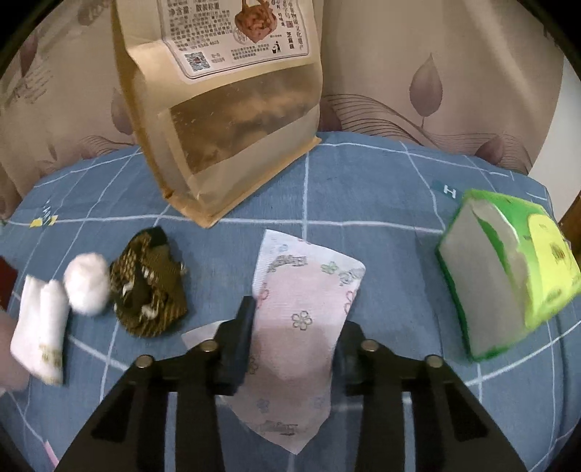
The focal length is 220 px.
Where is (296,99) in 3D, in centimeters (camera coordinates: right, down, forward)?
(0.6, -13.4, 17.1)

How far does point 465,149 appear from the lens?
24.5 cm

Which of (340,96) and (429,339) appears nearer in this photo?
(429,339)

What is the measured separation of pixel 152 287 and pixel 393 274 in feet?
0.500

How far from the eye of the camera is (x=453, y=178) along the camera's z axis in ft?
0.672

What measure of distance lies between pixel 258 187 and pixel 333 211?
6.9 centimetres

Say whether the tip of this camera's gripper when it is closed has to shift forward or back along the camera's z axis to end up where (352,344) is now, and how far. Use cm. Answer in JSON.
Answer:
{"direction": "back", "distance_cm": 4.4}

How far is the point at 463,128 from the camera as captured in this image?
8.63 inches

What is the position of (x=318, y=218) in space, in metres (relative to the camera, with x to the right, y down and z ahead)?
(0.022, -0.021, 0.167)

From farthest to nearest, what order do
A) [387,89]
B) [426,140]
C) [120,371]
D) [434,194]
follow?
[426,140] → [387,89] → [434,194] → [120,371]

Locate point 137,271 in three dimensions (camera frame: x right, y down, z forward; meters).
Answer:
(-0.095, 0.016, 0.116)

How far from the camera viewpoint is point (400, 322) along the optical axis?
0.384 feet

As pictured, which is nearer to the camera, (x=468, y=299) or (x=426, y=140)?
(x=468, y=299)

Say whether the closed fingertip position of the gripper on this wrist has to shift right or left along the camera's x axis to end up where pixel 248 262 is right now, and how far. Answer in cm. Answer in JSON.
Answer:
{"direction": "left", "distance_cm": 2.8}

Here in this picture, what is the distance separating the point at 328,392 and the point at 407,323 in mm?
64

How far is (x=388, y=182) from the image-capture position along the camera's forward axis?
194mm

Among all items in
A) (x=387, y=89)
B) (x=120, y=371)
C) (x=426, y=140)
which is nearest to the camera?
(x=120, y=371)

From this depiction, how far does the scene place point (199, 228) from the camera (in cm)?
16.5

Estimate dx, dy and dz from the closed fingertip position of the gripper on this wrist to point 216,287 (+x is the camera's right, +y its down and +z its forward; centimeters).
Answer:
(-4.7, -1.0, 0.6)

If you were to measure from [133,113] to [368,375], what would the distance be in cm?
20.8

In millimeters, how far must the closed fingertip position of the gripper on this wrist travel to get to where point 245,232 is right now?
65

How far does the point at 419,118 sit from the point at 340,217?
0.711 ft

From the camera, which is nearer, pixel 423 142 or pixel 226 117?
pixel 226 117

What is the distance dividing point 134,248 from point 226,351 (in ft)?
0.322

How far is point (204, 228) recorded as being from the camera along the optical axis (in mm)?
164

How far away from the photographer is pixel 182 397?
0.050 meters

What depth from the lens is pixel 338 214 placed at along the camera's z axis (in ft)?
0.556
